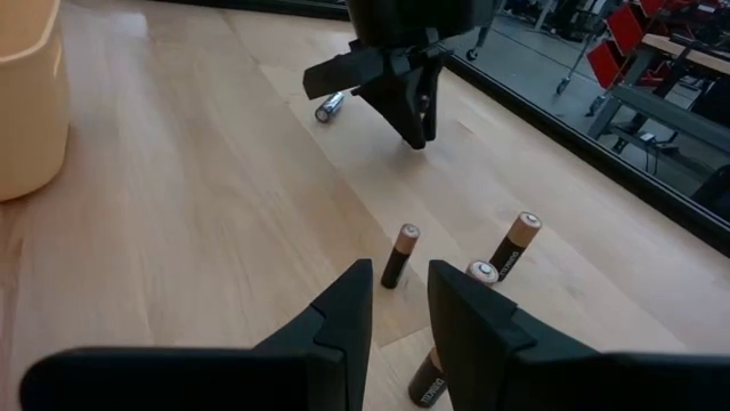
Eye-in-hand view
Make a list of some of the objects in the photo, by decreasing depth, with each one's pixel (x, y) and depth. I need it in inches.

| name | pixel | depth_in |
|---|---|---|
| red plastic bin | [606, 59] | 114.9 |
| red plastic bin | [627, 25] | 105.7 |
| metal workbench | [647, 104] | 82.2 |
| copper-top battery | [526, 226] | 8.0 |
| copper-top battery | [408, 235] | 7.1 |
| beige plastic bin | [34, 114] | 6.8 |
| copper-top battery | [429, 383] | 5.9 |

